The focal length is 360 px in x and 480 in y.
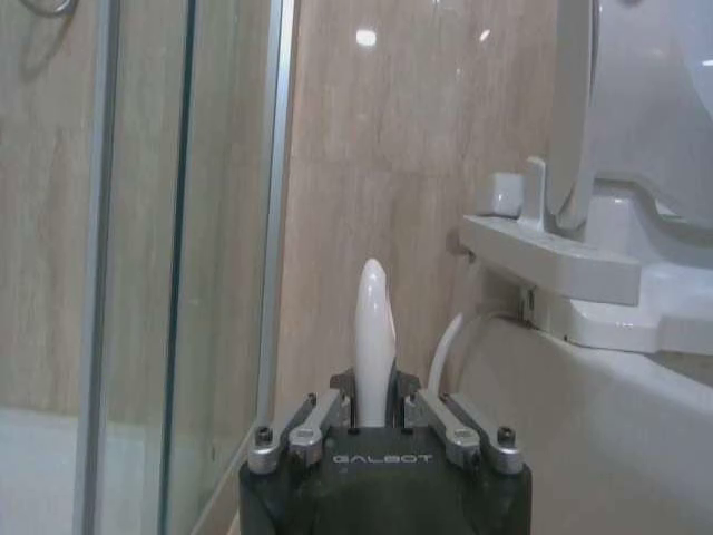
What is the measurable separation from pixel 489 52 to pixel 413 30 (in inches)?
6.49

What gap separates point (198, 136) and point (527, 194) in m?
0.453

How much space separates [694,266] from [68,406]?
3.591 feet

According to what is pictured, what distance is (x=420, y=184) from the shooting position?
0.766 meters

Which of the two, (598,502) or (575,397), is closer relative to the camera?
(598,502)

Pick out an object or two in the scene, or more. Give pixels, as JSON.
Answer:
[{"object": "toilet brush", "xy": [374, 323]}]

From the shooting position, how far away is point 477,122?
0.764 m

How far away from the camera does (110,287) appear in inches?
12.47

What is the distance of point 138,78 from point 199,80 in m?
0.088

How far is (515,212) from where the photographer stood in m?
0.580

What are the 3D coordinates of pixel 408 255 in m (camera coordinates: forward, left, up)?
(0.766, -0.101, 0.030)

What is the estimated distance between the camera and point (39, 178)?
2.438 ft

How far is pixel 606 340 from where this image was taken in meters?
0.385

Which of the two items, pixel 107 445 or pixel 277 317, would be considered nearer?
pixel 107 445

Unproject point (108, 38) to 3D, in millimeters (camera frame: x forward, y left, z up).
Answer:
(306, 216, 152)

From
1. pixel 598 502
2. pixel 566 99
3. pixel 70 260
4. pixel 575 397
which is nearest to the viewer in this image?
pixel 598 502

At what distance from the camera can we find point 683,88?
0.403m

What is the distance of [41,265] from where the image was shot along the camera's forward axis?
743mm
